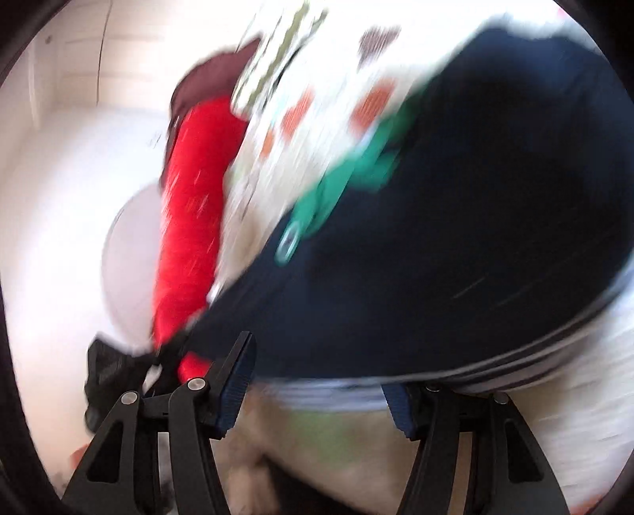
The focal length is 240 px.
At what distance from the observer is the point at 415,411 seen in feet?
0.22

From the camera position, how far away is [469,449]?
0.08 m

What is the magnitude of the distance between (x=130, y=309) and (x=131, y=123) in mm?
1705

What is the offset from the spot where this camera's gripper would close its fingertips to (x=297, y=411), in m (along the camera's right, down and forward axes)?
(-0.015, 0.092, 0.071)

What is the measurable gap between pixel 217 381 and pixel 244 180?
1.824 feet

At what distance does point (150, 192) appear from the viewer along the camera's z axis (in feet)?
4.77

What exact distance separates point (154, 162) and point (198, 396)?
214.2 cm

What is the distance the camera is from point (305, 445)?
18.7cm

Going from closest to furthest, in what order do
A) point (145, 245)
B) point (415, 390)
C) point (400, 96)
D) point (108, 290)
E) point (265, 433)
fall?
point (415, 390) → point (400, 96) → point (265, 433) → point (108, 290) → point (145, 245)

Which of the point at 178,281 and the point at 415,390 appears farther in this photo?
the point at 178,281

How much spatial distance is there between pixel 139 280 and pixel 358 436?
5.294 ft

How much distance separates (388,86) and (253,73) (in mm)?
505

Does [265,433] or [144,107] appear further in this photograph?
[144,107]

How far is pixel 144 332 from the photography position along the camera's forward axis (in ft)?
3.96

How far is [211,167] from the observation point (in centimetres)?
62.6

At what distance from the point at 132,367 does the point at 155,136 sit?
227.4 centimetres

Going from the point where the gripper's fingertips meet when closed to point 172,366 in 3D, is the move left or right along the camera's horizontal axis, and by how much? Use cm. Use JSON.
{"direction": "left", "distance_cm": 15.0}

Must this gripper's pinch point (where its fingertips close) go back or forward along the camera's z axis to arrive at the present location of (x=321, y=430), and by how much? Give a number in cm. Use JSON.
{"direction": "forward", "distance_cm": 3.7}

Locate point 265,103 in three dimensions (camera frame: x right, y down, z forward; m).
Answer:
(-0.128, -0.456, 0.533)

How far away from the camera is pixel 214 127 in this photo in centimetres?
64.1

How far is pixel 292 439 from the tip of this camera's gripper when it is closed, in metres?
0.16

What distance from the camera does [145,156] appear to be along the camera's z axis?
58.63 inches

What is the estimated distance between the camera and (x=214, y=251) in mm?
626

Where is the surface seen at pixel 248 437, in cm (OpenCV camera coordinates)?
(-10.1, 25.7, 30.7)

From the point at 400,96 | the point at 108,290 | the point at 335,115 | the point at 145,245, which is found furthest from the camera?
the point at 145,245

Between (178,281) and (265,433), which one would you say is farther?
(178,281)

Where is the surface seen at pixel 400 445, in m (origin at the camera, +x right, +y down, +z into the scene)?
(0.048, 0.095, 0.103)
